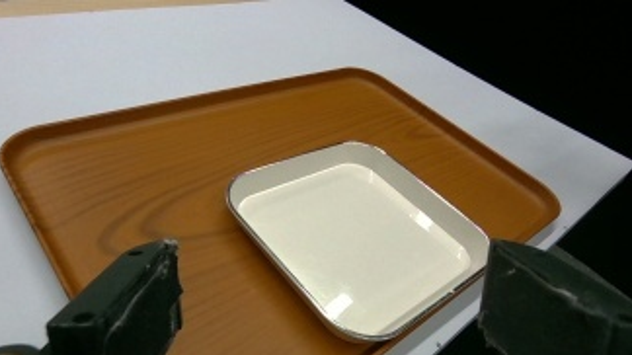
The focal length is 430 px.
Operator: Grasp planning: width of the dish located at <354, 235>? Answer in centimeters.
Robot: approximately 15.2 centimeters
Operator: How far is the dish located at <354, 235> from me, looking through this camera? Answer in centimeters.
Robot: approximately 30.8 centimeters
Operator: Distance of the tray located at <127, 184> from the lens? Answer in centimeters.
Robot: approximately 29.6 centimeters
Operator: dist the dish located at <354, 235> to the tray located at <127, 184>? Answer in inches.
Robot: approximately 6.5 inches
